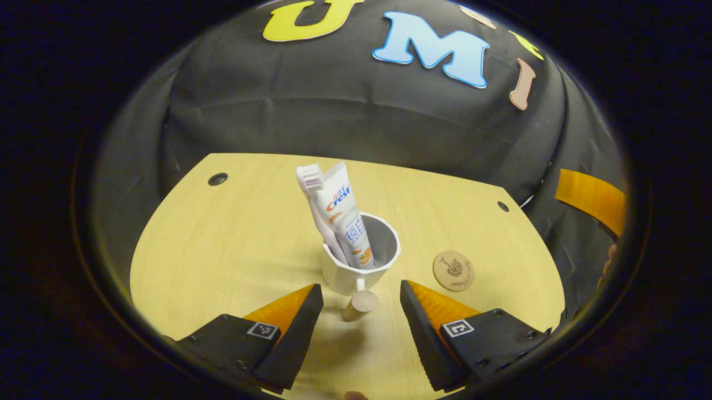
* **the point at (x=416, y=114) camera range (metres):** 0.506
* **camera-nearest of the point at (x=388, y=298) and the point at (x=361, y=290):** point at (x=361, y=290)
* **true distance the point at (x=246, y=306) to the point at (x=386, y=239) (metres):** 0.222
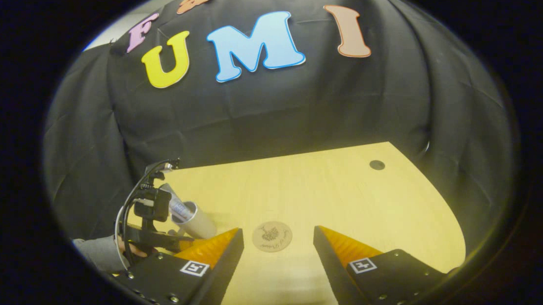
* **the point at (x=358, y=81) camera range (metres):** 0.474
* **camera-nearest of the point at (x=211, y=215) and the point at (x=180, y=229):** point at (x=180, y=229)
* **true distance the point at (x=211, y=215) to the point at (x=397, y=193) (metres):** 0.529
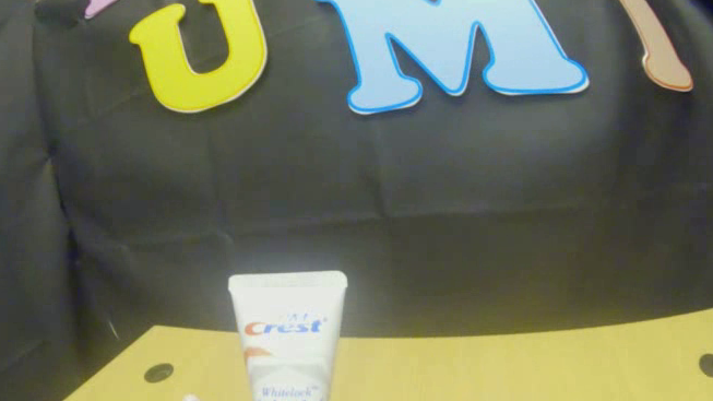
* **the point at (x=167, y=192) camera range (metres):** 0.654
* **camera-nearest of the point at (x=155, y=141) and the point at (x=317, y=19):** point at (x=317, y=19)
* **true distance the point at (x=487, y=303) to the point at (x=580, y=372) (metres):** 0.208
